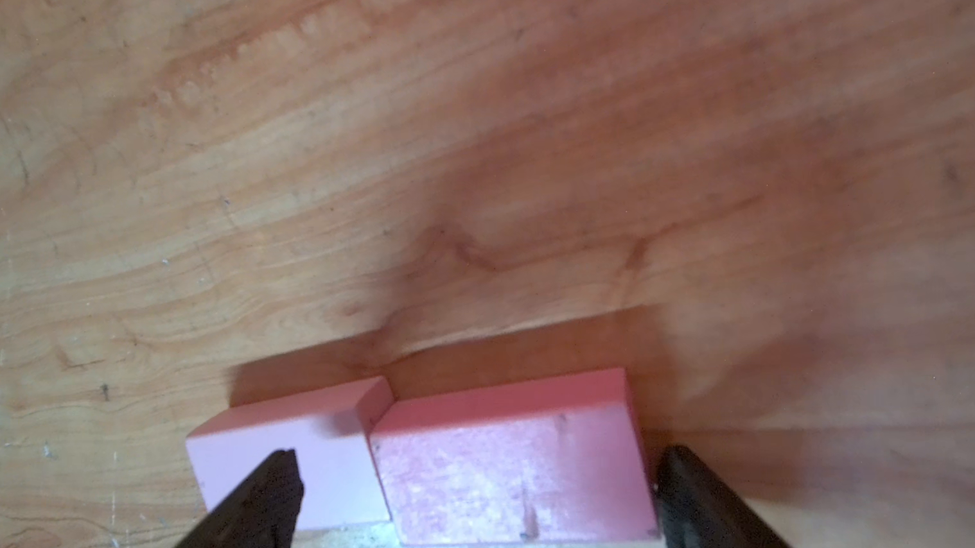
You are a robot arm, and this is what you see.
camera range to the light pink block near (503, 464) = 9 centimeters.
